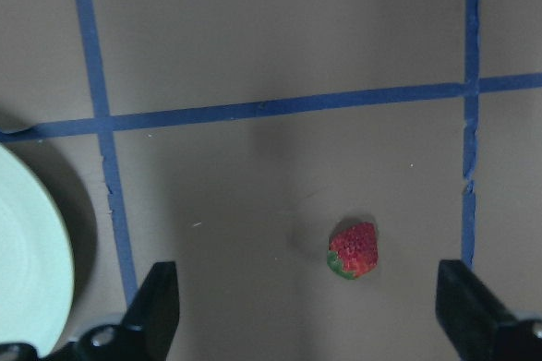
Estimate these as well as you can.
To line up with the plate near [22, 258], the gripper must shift left.
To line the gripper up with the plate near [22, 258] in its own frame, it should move 17.8 cm to the left and 4.5 cm down.
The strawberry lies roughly 12.0 cm from the fingertips.
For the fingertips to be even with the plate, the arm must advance 10.9 cm.
